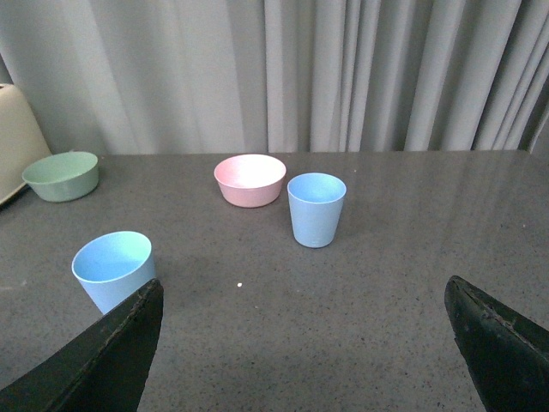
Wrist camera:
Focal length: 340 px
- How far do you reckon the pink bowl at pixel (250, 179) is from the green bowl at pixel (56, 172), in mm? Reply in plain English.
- Measured point to point, the pink bowl at pixel (250, 179) and the green bowl at pixel (56, 172) are 371mm apart.
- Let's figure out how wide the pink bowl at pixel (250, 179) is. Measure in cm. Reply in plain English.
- The true width of the pink bowl at pixel (250, 179) is 11.3cm.
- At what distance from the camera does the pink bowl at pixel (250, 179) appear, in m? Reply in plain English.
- Along the camera's viewing axis, the pink bowl at pixel (250, 179) is 0.629m out.
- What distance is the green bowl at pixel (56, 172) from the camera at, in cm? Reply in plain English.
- In camera coordinates, the green bowl at pixel (56, 172) has a depth of 64.1cm.
